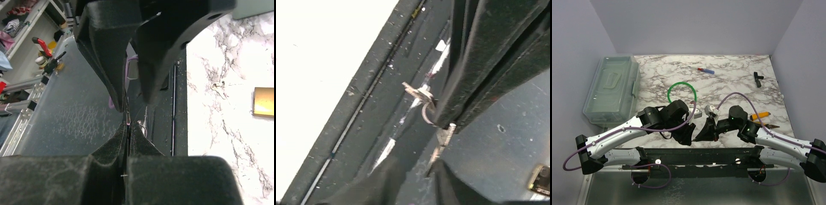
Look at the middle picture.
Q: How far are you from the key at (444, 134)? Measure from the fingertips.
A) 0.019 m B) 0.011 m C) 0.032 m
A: C
